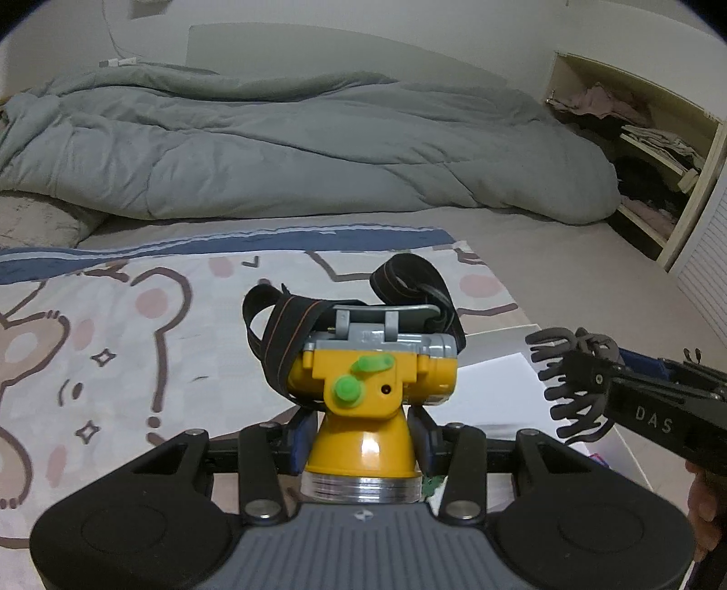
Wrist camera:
- How far is the bear-print sheet at pixel (113, 327) from where the picture was taken, in centimeters? Round it.
- ~33 centimetres.
- distance camera the yellow headlamp at pixel (363, 386)
Report lengths in centimeters. Round it.
- ~12 centimetres.
- Roughly how far is the bear-print sheet at pixel (113, 327) from the spot at (155, 536) in the actual scene, in centimeters? Round it.
- ~39 centimetres.
- Now determine: the spot at (155, 536) or the spot at (445, 86), which is farther from the camera?
- The spot at (445, 86).
